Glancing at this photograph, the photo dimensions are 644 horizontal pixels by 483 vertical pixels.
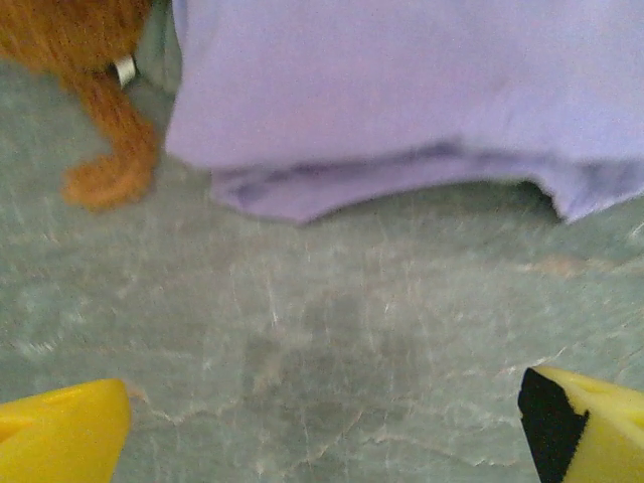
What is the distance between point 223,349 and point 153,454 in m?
0.063

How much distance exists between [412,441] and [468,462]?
0.095ft

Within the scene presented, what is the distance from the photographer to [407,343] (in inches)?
8.14

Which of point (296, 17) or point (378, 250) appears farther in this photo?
point (378, 250)

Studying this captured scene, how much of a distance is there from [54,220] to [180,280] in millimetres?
84

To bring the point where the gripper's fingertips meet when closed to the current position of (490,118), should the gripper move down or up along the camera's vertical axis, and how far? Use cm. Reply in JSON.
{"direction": "up", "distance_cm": 8.3}

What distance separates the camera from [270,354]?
0.684 ft

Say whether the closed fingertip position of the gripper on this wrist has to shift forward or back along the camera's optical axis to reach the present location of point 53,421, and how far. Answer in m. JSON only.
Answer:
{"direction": "back", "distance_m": 0.023}

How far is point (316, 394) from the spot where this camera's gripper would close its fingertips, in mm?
119

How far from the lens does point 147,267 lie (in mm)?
219

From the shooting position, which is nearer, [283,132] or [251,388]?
[283,132]

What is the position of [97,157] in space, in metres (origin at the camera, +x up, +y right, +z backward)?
(0.049, -0.128, -0.228)

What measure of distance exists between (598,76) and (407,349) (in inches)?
5.86

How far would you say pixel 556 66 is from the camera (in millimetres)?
157

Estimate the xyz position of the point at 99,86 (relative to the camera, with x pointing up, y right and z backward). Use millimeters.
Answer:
(89, -124, -222)

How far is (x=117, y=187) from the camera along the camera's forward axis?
217mm

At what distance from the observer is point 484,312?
208mm

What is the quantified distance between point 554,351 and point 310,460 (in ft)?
0.451

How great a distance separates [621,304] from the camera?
0.678 ft

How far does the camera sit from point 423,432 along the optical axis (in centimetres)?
19.8

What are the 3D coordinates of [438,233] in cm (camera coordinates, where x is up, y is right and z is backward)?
(0.5, 6.7, -21.7)

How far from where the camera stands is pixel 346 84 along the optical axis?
167 millimetres

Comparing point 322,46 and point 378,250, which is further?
point 378,250

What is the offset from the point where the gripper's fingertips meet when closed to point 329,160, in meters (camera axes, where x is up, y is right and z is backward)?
(0.071, 0.004, -0.080)

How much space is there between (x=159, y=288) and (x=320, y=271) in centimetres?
8.9

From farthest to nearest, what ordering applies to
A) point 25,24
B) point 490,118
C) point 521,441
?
point 521,441, point 25,24, point 490,118

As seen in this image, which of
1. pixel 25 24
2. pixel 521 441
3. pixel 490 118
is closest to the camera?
pixel 490 118
